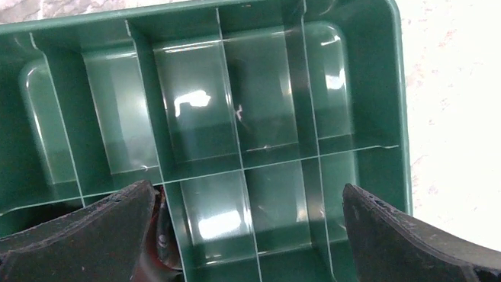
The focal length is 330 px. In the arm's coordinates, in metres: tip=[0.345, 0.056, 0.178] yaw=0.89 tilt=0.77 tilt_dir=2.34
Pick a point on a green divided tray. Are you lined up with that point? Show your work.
Green divided tray: pixel (389, 81)
Going straight down, the gripper lands at: (234, 149)
Offset right in the image ~ 0.112 m
Offset up in the image ~ 0.059 m
Image right, in the arm's axes = (cos(yaw), sin(yaw)) = (cos(0.89), sin(0.89)) = (0.629, 0.777)
Image up, in the arm's axes = (-sin(yaw), cos(yaw)) = (-0.777, 0.629)
Move = offset right * image right + offset up * image up = 0.112 * (0.629, 0.777) + 0.059 * (-0.777, 0.629) = (0.025, 0.124) m
Goal = tip + move = (0.345, 0.056) + (0.025, 0.124) = (0.370, 0.180) m
Length of the move = sqrt(0.025**2 + 0.124**2) = 0.126 m
Lined up (within 0.02 m)? 0.126 >= 0.02, so no
